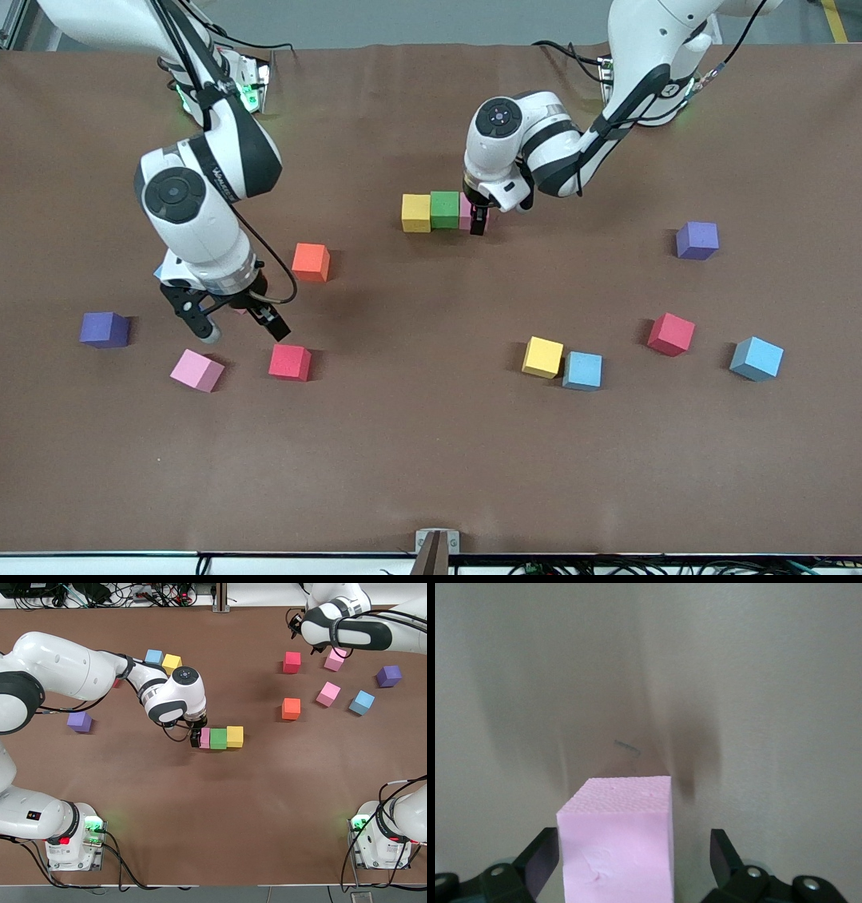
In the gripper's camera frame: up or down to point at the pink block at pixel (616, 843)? Up
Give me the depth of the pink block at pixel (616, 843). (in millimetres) 125 mm
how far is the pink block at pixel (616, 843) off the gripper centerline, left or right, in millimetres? 6 mm to the left
